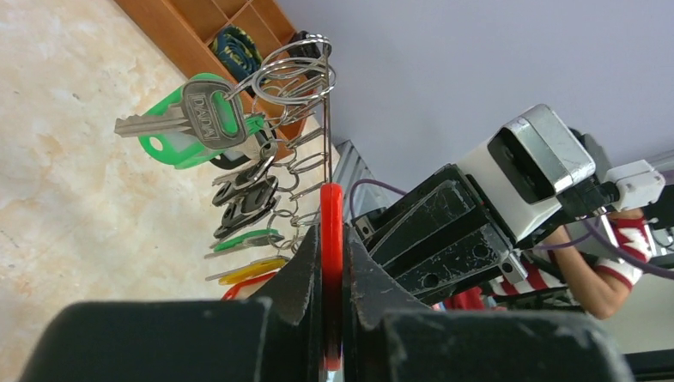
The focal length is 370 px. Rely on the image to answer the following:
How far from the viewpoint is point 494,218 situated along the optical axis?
219 millimetres

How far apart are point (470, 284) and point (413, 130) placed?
1.772 feet

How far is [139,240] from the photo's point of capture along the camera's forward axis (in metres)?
0.334

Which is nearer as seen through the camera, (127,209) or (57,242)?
(57,242)

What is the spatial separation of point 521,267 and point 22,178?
13.85 inches

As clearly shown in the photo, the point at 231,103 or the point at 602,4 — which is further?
the point at 602,4

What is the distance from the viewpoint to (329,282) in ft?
0.307

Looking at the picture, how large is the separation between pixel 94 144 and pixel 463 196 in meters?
0.316

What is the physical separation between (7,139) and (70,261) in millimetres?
103

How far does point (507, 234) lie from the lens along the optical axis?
0.216 m

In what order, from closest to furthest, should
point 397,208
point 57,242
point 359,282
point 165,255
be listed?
point 359,282
point 397,208
point 57,242
point 165,255

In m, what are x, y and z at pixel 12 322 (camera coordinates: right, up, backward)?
(-0.215, -0.087, -0.241)

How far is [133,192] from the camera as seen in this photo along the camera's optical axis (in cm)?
34.4

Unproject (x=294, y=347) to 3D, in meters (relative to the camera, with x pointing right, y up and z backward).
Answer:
(-0.005, -0.020, -0.047)

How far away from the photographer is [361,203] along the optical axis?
74.3 cm

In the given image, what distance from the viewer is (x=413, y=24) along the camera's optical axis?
62.8 cm

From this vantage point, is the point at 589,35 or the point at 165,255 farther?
the point at 589,35

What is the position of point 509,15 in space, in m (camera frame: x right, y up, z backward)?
(0.277, 0.283, -0.591)

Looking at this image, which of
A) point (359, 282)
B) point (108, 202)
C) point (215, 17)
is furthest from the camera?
point (215, 17)

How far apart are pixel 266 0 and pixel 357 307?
2.125 ft

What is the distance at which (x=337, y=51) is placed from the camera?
68.0cm

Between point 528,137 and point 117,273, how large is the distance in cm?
31.9

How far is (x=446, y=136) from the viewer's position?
73.6 cm
